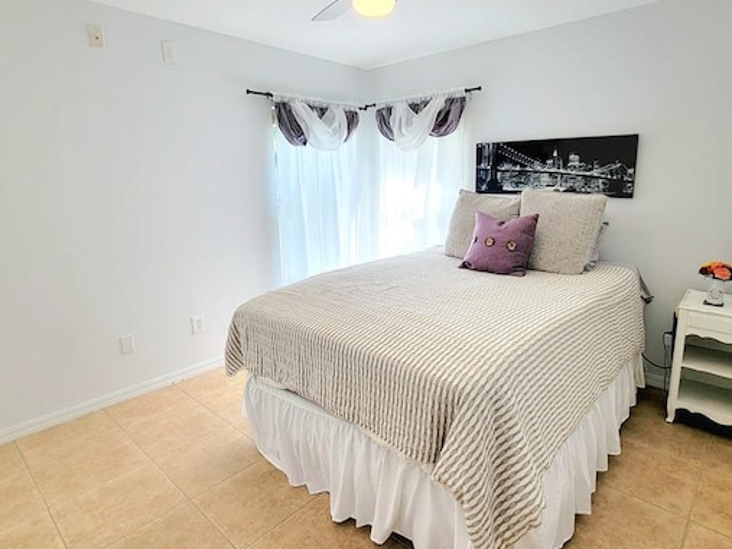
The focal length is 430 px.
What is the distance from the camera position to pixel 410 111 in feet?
11.6

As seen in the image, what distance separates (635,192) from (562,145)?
1.83ft

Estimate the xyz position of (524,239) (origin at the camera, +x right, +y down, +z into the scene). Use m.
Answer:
(0.92, -0.20, 2.41)

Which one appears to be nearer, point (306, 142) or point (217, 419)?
point (217, 419)

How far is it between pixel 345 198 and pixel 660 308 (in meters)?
2.55

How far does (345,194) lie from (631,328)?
251 centimetres

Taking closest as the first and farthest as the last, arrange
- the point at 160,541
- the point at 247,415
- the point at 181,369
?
the point at 160,541 → the point at 247,415 → the point at 181,369

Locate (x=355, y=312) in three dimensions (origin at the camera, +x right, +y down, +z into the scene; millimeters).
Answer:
(-36, 159, 1808)

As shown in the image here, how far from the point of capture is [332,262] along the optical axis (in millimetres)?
3848

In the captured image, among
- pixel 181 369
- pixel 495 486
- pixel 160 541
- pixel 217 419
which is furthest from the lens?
pixel 181 369

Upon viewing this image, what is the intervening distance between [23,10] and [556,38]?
9.77ft

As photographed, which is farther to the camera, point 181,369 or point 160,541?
point 181,369

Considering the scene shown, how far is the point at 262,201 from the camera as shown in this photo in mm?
3341

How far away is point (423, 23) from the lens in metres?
2.74

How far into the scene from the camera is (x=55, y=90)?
2373mm

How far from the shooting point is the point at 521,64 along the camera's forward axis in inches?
115

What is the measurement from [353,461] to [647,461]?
1.43 m

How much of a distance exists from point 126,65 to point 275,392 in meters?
2.08

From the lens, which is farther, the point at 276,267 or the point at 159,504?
the point at 276,267

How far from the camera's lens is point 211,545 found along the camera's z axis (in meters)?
1.68

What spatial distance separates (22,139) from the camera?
231cm

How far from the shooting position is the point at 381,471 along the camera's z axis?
1584 millimetres

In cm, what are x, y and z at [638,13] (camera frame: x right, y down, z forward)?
(159, -151, 238)
